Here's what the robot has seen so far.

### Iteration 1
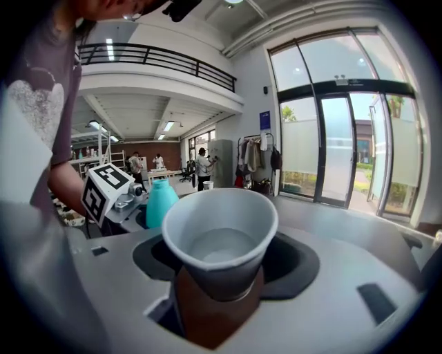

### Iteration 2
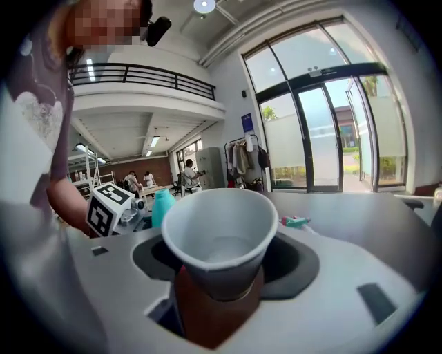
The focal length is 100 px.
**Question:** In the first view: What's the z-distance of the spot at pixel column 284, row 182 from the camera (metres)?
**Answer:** Seen from the camera, the spot at pixel column 284, row 182 lies at a depth of 2.49 metres.

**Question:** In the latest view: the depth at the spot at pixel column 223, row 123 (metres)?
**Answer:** The estimated depth of the spot at pixel column 223, row 123 from the camera is 3.13 metres.

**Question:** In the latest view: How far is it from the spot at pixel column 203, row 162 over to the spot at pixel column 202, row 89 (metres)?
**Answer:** The spot at pixel column 203, row 162 and the spot at pixel column 202, row 89 sit about 2.48 metres from each other.

